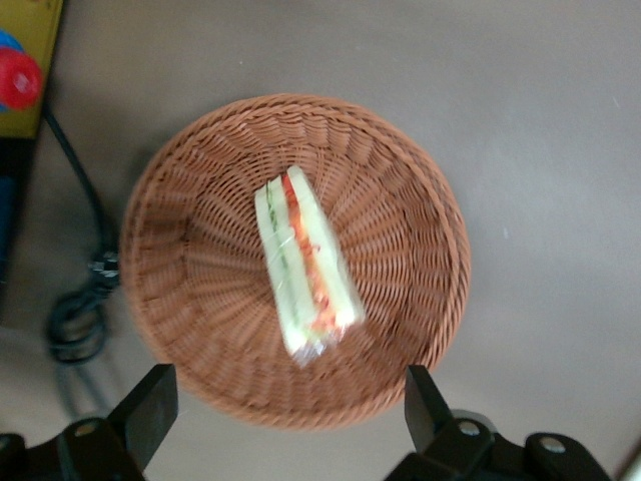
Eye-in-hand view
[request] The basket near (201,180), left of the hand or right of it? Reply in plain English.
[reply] To grasp the basket near (201,180), the jaws have to slide left.
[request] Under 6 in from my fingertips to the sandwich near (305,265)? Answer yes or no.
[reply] yes
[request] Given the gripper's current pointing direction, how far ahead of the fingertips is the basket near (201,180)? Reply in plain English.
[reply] Looking down the gripper's axis, the fingertips are behind the basket near (201,180) by 196 mm.
